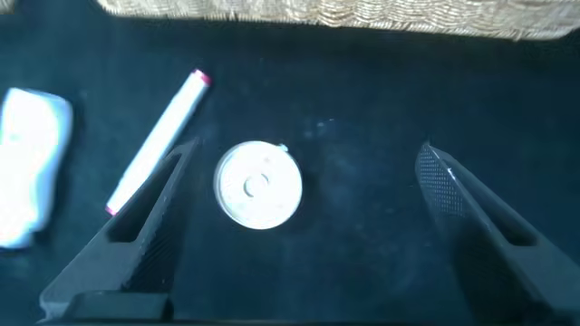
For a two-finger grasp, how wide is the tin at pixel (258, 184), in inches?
2.7

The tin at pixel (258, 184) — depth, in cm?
22.4

